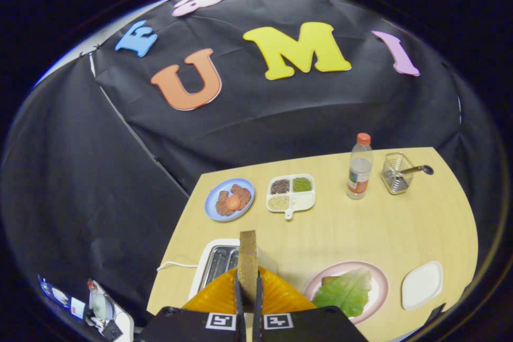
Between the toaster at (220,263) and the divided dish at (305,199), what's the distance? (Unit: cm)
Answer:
33.6 centimetres
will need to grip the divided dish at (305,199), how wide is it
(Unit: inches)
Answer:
6.3 inches
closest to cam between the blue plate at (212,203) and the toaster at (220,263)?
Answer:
the toaster
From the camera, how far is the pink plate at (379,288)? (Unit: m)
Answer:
0.252 metres
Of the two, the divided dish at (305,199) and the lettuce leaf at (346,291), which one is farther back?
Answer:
the divided dish
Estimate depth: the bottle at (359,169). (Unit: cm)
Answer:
37.9 centimetres
